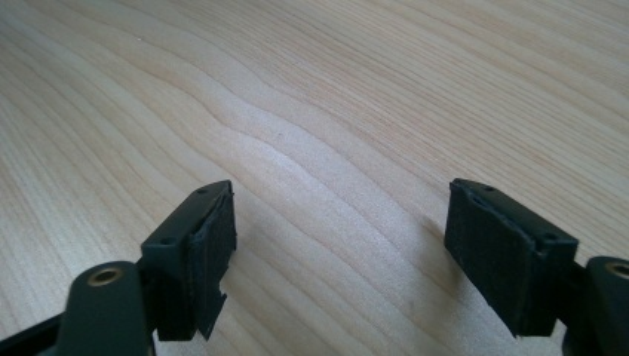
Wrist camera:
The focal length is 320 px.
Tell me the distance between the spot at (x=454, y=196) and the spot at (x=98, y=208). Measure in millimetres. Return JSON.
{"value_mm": 115}

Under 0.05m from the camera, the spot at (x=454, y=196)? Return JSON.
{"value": false}

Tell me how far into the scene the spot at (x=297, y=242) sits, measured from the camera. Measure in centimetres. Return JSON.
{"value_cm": 10.6}

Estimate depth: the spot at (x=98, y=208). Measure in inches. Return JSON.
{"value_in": 4.4}

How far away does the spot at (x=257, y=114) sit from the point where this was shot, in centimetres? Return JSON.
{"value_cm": 13.2}

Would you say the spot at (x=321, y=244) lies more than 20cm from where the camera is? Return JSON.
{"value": false}

